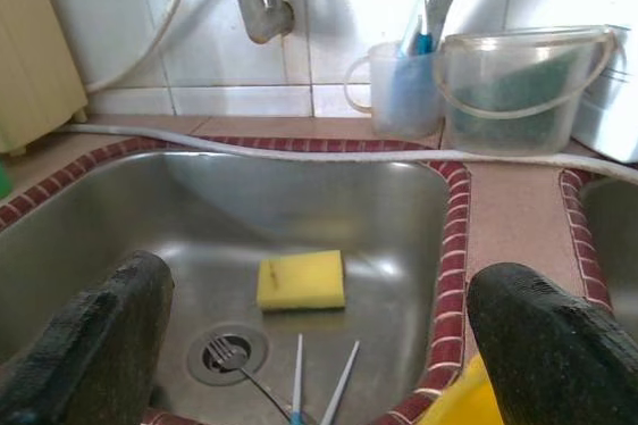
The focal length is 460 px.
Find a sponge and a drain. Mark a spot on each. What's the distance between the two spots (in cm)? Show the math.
Sponge: pixel (305, 281), depth ~ 50.3 cm
Drain: pixel (245, 338), depth ~ 48.9 cm
Offset across the image ~ 8.9 cm
Depth offset = 50.3 - 48.9 = 1.4 cm
Straight-line distance = sqrt(offset across the image**2 + depth offset**2) = sqrt(8.9**2 + 1.4**2) = 9.0 cm
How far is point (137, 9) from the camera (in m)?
0.54
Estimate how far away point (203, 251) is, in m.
0.58
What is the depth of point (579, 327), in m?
0.07
